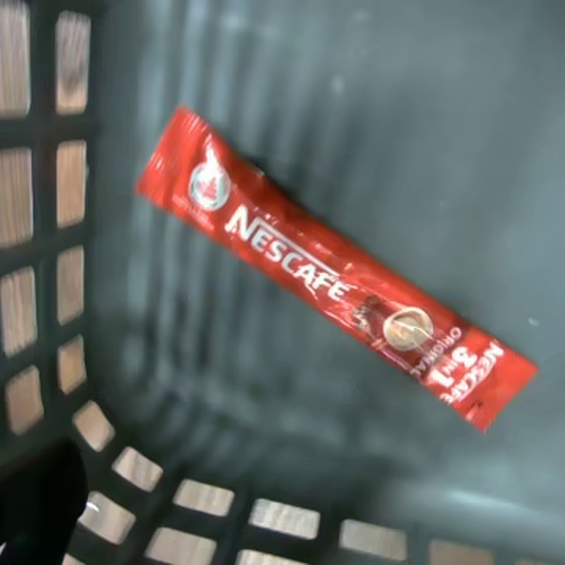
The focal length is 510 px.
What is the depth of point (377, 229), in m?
0.178
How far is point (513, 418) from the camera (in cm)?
20.0
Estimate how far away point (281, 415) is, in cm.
21.2
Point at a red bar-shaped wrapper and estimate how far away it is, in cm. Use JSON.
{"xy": [201, 182], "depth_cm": 16.8}
